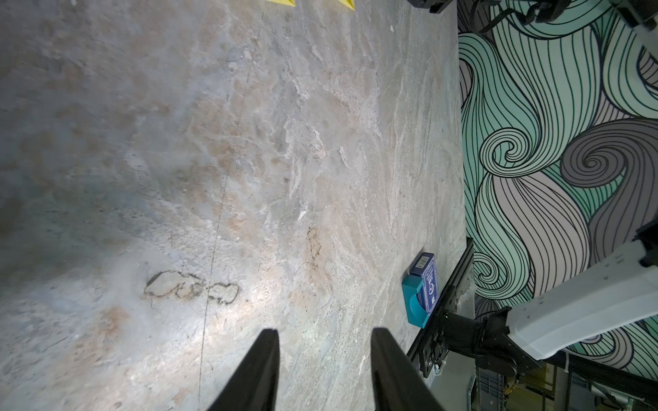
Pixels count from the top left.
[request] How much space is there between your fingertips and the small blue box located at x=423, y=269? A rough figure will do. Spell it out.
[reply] three hundred twenty-six millimetres
